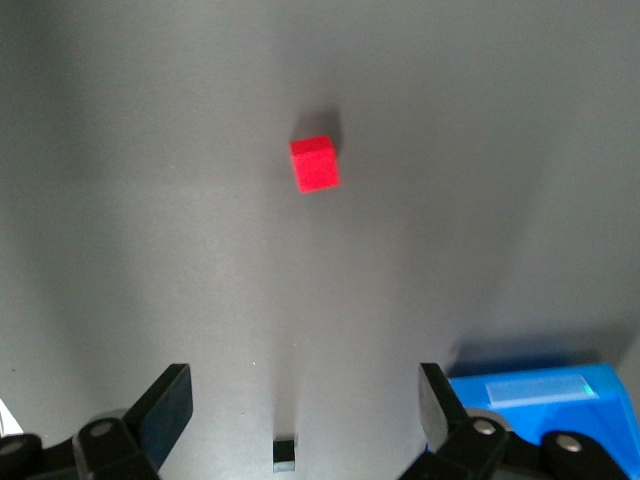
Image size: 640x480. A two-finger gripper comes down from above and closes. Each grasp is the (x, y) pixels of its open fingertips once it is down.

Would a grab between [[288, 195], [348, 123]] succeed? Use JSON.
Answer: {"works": true}

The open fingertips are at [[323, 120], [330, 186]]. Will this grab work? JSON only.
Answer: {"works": true}

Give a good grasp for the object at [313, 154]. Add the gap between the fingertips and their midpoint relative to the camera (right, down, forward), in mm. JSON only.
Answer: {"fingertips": [[281, 164], [343, 151]], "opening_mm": 56, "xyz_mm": [-9, -74, 345]}

